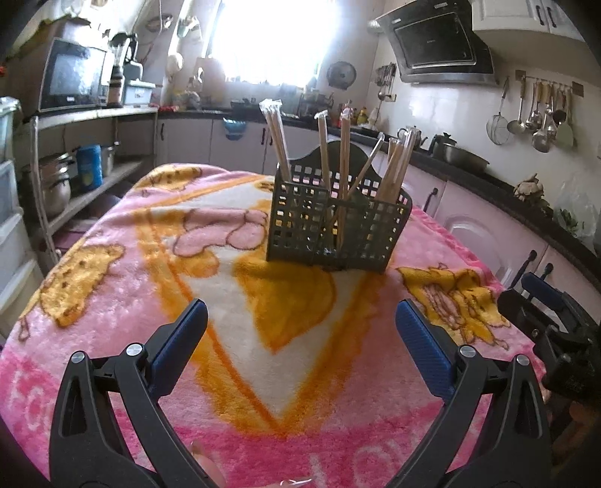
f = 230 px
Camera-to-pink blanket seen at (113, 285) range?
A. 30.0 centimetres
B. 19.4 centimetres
B
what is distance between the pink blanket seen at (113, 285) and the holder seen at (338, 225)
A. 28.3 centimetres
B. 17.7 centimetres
A
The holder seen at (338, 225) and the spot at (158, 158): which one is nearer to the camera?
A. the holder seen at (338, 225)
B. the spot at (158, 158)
A
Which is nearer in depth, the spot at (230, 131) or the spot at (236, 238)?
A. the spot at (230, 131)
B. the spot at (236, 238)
B
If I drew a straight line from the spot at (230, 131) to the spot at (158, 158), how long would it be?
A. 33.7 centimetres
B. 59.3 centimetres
B
